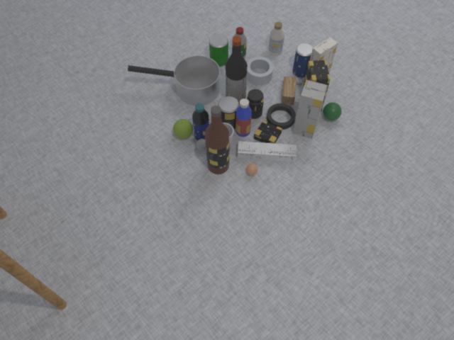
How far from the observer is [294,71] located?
66.74 inches

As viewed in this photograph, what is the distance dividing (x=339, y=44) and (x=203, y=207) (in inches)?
36.61

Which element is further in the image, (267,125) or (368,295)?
(267,125)

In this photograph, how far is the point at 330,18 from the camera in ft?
6.181

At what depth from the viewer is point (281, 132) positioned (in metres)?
1.554

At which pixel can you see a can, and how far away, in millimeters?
[228,110], 1484 millimeters

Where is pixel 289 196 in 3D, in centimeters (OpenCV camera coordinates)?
(20.5, 8.8, 143.4)

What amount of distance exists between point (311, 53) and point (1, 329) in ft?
4.430

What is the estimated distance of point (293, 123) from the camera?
1584 millimetres

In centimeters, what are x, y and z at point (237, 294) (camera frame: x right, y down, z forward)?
(3.0, 36.4, 126.8)

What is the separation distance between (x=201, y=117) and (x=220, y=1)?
0.775 metres

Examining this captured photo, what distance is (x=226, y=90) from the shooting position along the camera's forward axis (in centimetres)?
157.4

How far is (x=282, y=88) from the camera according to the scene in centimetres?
165.9

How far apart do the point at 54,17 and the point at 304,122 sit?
47.61 inches

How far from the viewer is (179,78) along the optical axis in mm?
1674

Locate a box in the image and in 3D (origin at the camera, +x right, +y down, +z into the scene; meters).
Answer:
(267, 151), at (0.137, -0.064, 1.486)

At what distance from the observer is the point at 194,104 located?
162.9 cm

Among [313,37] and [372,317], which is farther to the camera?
[313,37]

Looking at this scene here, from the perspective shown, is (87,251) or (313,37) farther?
(313,37)
